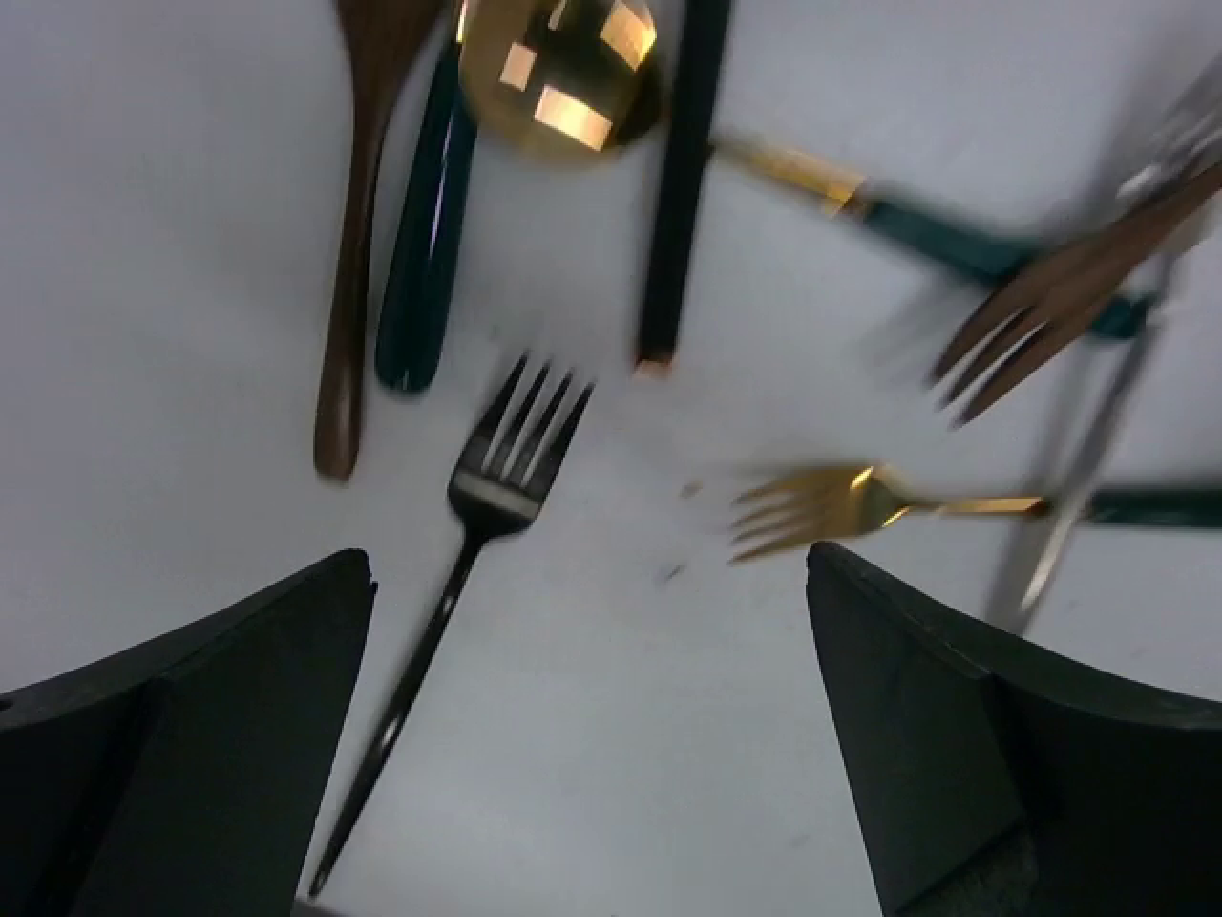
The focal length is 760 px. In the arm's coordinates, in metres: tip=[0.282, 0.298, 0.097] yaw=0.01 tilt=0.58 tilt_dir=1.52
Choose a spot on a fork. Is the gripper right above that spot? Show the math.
Fork: at (506, 469)
Going straight down, the gripper lands at: (587, 456)
Offset right in the image ≈ -0.023 m
Offset up in the image ≈ -0.003 m
Image right, in the arm's axes = (cos(yaw), sin(yaw)) = (cos(0.01), sin(0.01)) = (1.000, 0.010)
Image up, in the arm's axes = (-sin(yaw), cos(yaw)) = (-0.010, 1.000)
Move = offset right · image right + offset up · image up = -0.023 · (1.000, 0.010) + (-0.003) · (-0.010, 1.000) = (-0.023, -0.003) m
New position = tip + move = (0.282, 0.298) + (-0.023, -0.003) = (0.259, 0.295) m
Distance to move = √((-0.023)² + (-0.003)²) = 0.023 m
Lined up (within 0.02 m)? 0.023 ≥ 0.02, so no
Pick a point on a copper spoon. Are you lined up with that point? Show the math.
Copper spoon: at (384, 29)
Going straight down, the gripper lands at: (587, 456)
Offset right in the image ≈ -0.044 m
Offset up in the image ≈ 0.108 m
Image right, in the arm's axes = (cos(yaw), sin(yaw)) = (cos(0.01), sin(0.01)) = (1.000, 0.010)
Image up, in the arm's axes = (-sin(yaw), cos(yaw)) = (-0.010, 1.000)
Move = offset right · image right + offset up · image up = -0.044 · (1.000, 0.010) + 0.108 · (-0.010, 1.000) = (-0.045, 0.108) m
New position = tip + move = (0.282, 0.298) + (-0.045, 0.108) = (0.237, 0.406) m
Distance to move = √((-0.045)² + 0.108²) = 0.117 m
Lined up (within 0.02 m)? 0.117 ≥ 0.02, so no
